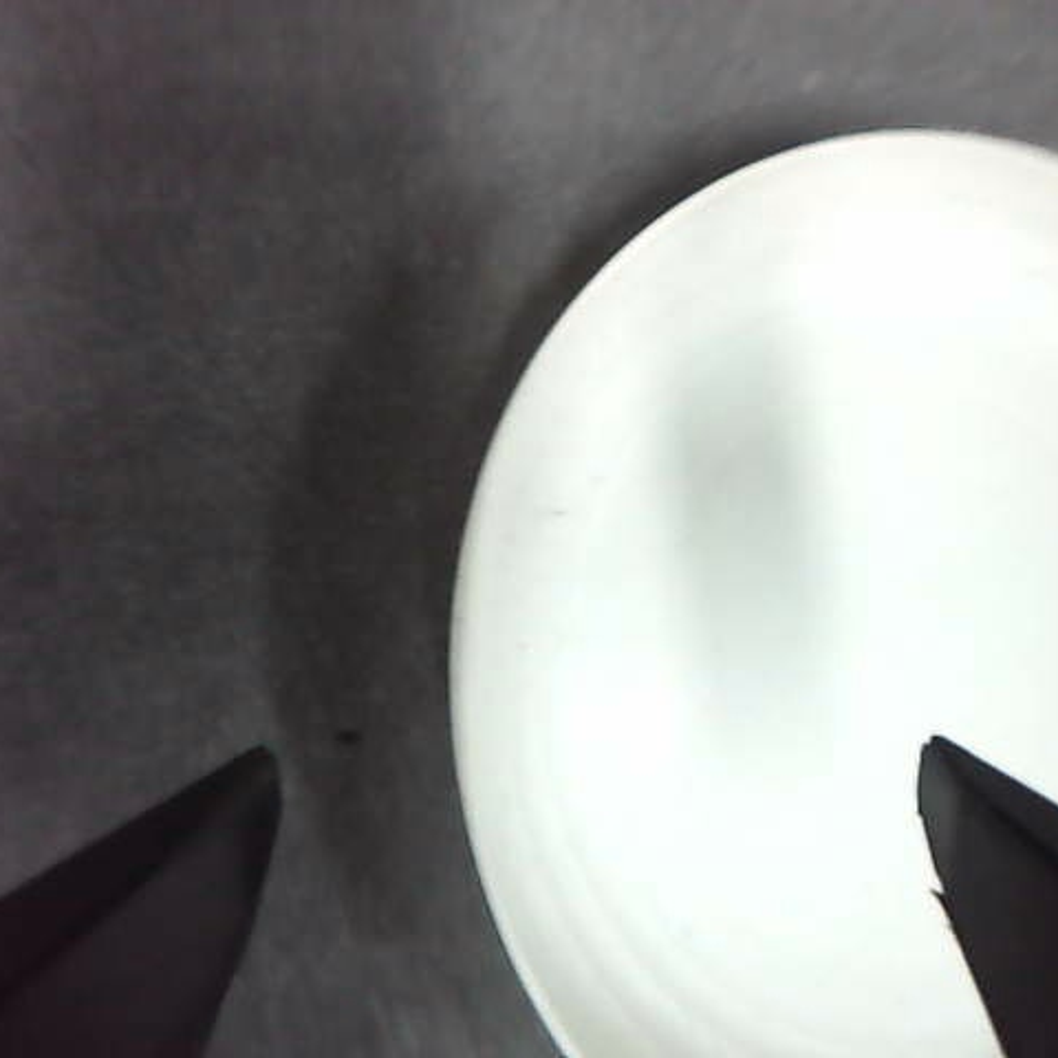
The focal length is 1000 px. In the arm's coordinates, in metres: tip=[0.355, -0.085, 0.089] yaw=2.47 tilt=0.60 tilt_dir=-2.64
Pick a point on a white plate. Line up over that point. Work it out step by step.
White plate: at (902, 446)
Going straight down, the gripper lands at: (532, 756)
Offset right in the image ≈ 0.082 m
Offset up in the image ≈ 0.064 m
Image right, in the arm's axes = (cos(yaw), sin(yaw)) = (cos(2.47), sin(2.47)) = (-0.783, 0.622)
Image up, in the arm's axes = (-sin(yaw), cos(yaw)) = (-0.622, -0.783)
Move = offset right * image right + offset up * image up = 0.082 * (-0.783, 0.622) + 0.064 * (-0.622, -0.783) = (-0.104, 0.001) m
Goal = tip + move = (0.355, -0.085) + (-0.104, 0.001) = (0.251, -0.084) m
Distance to move = sqrt((-0.104)^2 + 0.001^2) = 0.104 m
Lined up before moving (within 0.02 m)? 0.104 >= 0.02, so no
